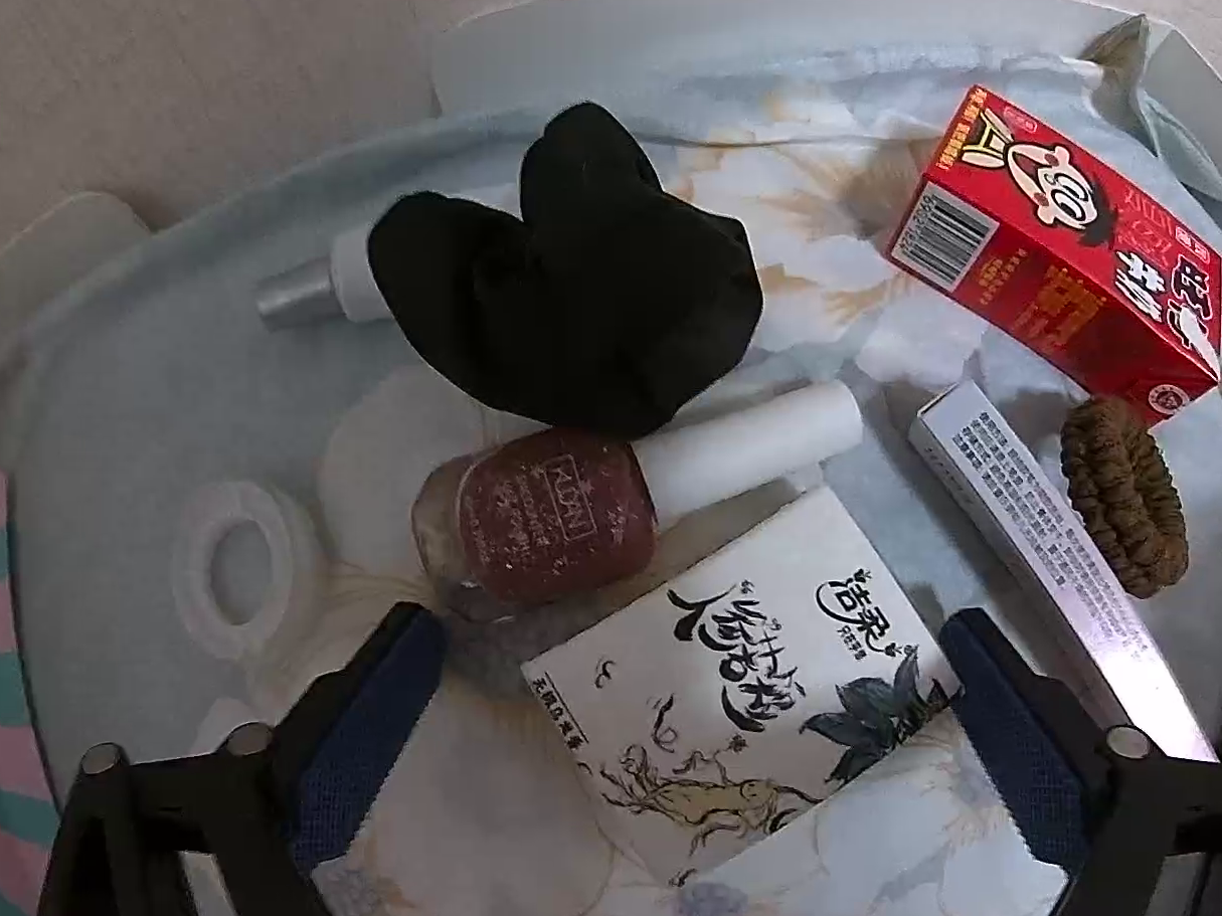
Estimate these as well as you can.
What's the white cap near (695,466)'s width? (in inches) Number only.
0.5
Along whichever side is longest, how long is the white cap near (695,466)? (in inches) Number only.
1.5
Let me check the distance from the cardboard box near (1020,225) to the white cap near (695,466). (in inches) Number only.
3.1
